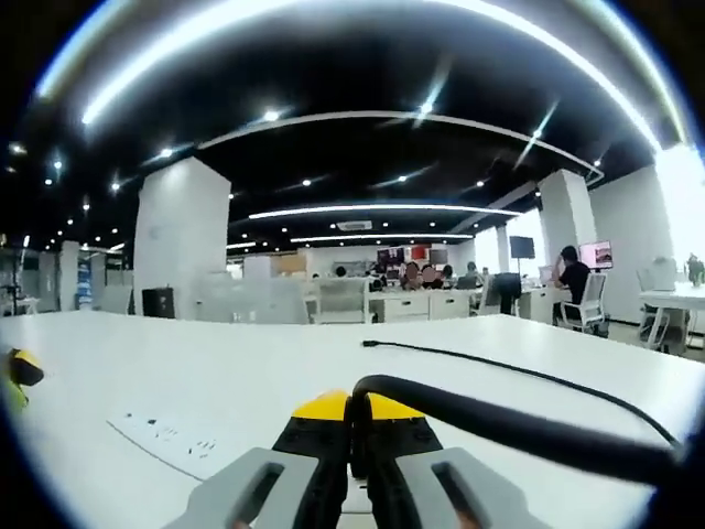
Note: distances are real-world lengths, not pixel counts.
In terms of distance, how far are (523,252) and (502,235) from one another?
2611mm

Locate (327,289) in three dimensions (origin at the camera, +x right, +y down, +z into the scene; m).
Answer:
(-0.240, 0.073, 1.934)

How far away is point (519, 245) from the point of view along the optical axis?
9.940 feet

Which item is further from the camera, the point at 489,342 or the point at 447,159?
the point at 447,159

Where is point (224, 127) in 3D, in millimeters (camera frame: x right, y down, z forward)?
(-1726, -2001, 2187)

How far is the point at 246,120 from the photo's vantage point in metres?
2.18

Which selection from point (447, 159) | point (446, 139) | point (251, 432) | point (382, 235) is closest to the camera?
point (251, 432)

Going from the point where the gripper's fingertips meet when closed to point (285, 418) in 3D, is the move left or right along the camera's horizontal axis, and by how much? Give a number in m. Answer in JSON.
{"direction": "left", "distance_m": 0.083}

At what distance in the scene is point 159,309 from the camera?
1798 millimetres

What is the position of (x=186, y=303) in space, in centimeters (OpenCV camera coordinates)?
(-194.9, 26.5, 215.5)

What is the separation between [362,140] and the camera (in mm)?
3011

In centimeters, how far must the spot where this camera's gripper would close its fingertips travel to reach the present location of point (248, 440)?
13.6

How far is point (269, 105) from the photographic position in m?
2.00

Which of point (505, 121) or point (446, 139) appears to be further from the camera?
point (446, 139)

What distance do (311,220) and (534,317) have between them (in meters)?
4.51

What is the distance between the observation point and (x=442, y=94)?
1.88m

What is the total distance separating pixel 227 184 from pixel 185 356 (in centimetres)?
347.3

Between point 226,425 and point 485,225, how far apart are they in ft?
20.71

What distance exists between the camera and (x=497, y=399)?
20.1cm

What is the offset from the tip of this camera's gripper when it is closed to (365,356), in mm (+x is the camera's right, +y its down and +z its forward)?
(4, 83, 281)

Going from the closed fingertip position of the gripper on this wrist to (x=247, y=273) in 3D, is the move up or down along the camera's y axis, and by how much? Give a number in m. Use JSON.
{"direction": "up", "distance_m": 0.120}

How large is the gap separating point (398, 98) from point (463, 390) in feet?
9.46

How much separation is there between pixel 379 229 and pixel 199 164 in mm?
3871

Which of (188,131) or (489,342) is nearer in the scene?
(489,342)

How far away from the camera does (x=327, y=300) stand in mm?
1942

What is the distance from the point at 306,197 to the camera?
4.73 m

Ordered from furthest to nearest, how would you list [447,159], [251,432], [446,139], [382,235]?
[382,235], [447,159], [446,139], [251,432]
